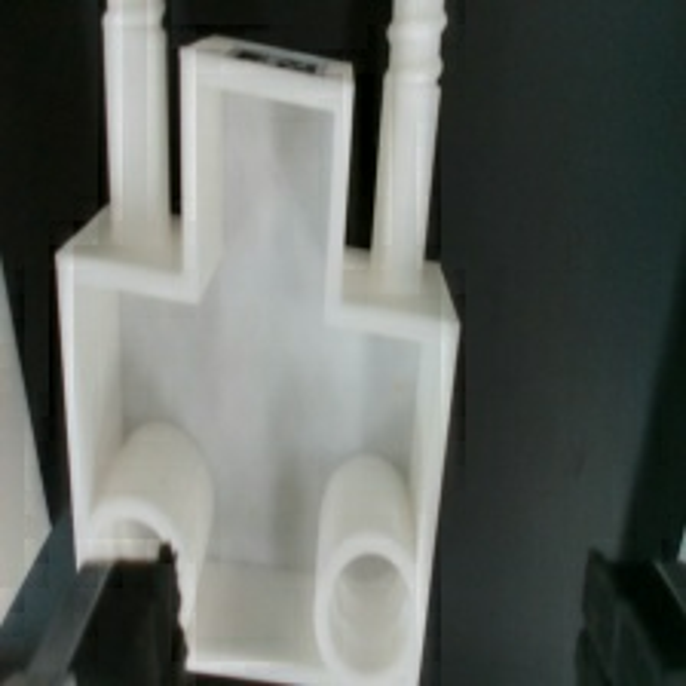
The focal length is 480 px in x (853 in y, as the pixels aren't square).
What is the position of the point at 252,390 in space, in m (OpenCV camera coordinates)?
(-0.031, 0.010, 0.155)

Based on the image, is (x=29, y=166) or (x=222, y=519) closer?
(x=29, y=166)

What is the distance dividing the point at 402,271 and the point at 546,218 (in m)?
0.05

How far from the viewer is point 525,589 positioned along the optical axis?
0.18 meters

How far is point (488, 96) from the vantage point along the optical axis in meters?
0.14

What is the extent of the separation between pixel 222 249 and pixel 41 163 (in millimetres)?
54

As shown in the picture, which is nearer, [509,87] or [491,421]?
[509,87]

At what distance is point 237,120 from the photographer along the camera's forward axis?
0.14 metres

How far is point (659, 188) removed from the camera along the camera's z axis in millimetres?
145

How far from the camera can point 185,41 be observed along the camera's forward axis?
0.14 meters

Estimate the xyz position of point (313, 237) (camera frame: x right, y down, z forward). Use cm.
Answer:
(-1.0, -1.7, 14.5)

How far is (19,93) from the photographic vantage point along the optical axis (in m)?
0.14

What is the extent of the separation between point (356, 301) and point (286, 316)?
0.03m

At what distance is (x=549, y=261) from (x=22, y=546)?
17.4 cm

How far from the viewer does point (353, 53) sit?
136 millimetres

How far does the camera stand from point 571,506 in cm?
16.9

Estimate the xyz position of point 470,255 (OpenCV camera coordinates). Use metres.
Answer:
(0.038, -0.014, 0.149)

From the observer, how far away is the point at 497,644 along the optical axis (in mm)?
182

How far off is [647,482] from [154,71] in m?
0.17

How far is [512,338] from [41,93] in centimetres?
14.7
